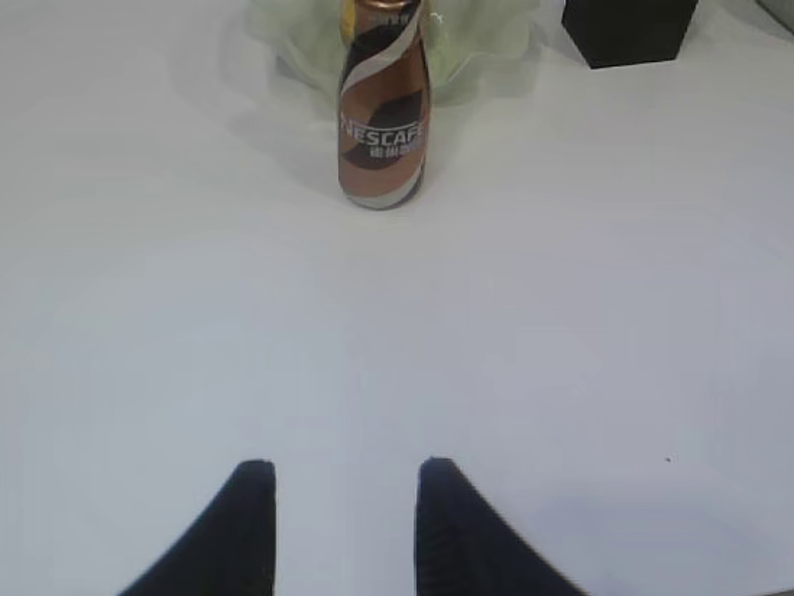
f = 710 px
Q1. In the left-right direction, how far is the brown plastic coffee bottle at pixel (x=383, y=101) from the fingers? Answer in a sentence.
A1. For the fingers to line up with the brown plastic coffee bottle at pixel (x=383, y=101), the hand should shift 2.5 centimeters right.

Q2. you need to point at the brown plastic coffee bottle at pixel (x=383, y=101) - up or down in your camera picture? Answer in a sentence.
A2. To face the brown plastic coffee bottle at pixel (x=383, y=101) head-on, the arm should shift in its camera frame up.

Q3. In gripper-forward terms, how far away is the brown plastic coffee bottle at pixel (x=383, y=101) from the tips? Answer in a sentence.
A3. The forward offset of the brown plastic coffee bottle at pixel (x=383, y=101) from the gripper's fingertips along the gripper's pointing direction is 32.5 centimeters.

